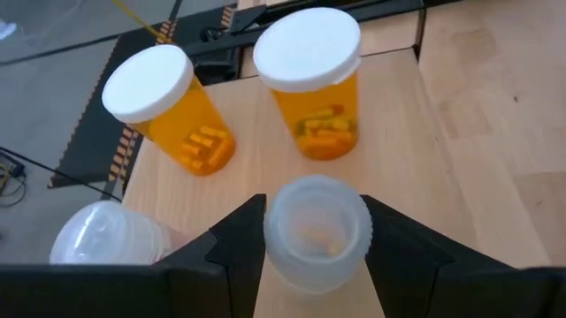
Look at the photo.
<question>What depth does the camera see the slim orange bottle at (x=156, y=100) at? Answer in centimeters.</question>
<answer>Roughly 12.6 centimeters.</answer>
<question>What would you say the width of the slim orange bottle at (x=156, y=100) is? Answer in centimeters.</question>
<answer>I'd estimate 3.9 centimeters.</answer>
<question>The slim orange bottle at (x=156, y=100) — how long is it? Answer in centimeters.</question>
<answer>It comes to about 7.4 centimeters.</answer>
